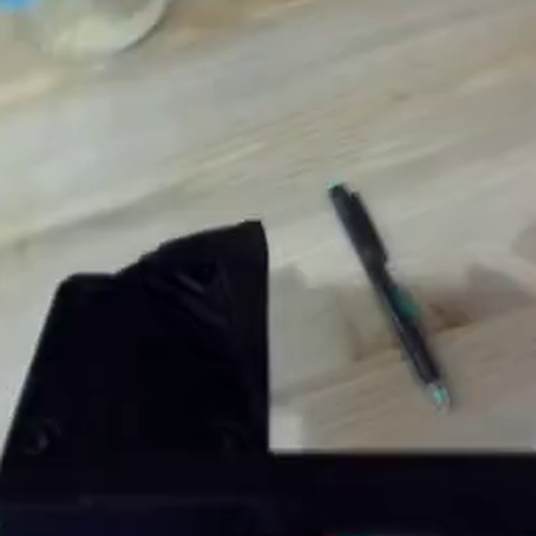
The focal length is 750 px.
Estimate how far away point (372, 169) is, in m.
0.47
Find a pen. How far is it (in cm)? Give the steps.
Pixel: (389, 294)
Edges: (339, 184), (447, 408)
Span in the image = sqrt((447 - 339)^2 + (408 - 184)^2) = 249 px
Real span: about 14.5 cm
Depth = focal length * real span / span in the image = 750 * 14.5 / 249 = 43.7 cm
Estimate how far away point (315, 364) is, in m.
0.45
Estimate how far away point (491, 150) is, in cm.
46.5
